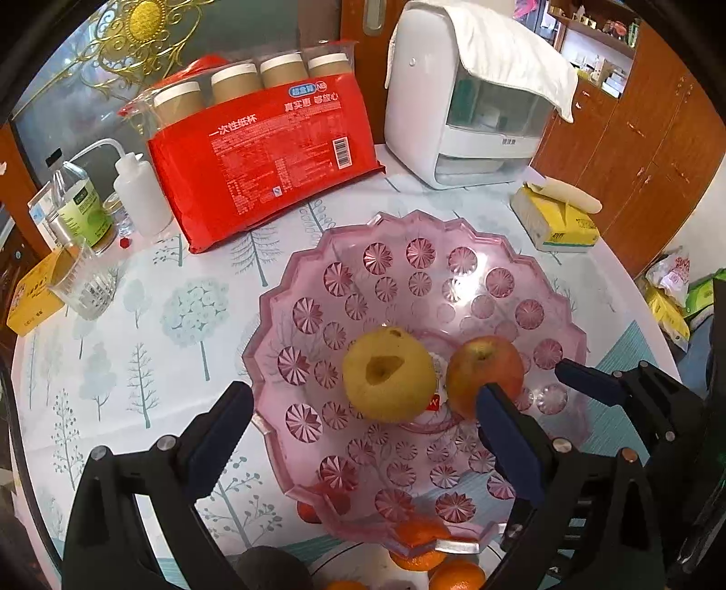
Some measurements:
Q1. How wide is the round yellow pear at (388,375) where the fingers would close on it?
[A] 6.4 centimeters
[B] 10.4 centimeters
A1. A

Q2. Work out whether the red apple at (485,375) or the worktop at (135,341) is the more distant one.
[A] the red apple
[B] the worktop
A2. B

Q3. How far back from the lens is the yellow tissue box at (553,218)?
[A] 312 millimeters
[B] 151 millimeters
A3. A

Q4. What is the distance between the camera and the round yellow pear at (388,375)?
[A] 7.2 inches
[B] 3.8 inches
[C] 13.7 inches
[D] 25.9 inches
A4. A

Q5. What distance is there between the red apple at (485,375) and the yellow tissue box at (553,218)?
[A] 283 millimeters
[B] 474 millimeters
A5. A

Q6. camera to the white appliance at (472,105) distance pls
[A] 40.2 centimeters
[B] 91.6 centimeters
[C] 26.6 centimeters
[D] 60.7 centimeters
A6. C

